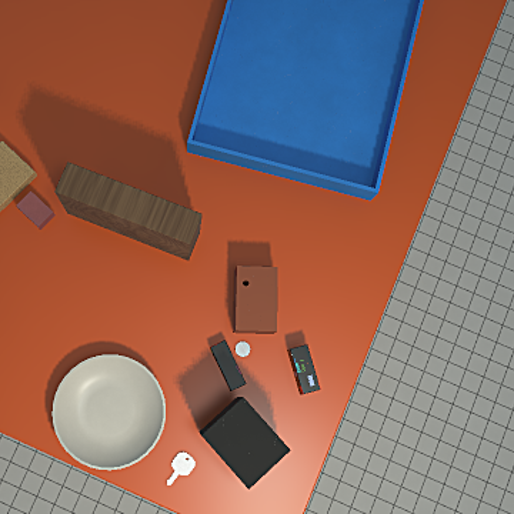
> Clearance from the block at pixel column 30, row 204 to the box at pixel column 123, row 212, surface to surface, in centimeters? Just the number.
1.6
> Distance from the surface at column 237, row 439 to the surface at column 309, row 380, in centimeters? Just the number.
13.8
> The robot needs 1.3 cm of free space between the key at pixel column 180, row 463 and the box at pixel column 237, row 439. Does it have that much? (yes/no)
Yes
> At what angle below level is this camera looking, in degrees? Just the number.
78
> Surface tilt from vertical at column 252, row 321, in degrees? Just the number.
89
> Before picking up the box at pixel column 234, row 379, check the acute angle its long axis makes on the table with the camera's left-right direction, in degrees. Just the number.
64
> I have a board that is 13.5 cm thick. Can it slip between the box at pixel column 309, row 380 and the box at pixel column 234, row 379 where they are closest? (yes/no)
No
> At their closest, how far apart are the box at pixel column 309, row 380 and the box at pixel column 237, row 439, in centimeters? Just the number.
6.2
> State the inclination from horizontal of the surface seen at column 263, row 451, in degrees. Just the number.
0
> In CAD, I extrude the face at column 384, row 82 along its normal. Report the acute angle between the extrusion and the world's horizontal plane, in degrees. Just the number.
90
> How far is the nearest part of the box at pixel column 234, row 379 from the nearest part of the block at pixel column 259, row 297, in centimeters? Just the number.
1.5
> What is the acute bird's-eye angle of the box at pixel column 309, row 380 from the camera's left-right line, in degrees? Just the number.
74
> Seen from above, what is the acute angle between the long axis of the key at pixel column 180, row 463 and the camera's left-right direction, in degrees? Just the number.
52
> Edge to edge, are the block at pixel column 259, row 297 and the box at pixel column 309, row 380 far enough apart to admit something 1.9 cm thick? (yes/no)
Yes
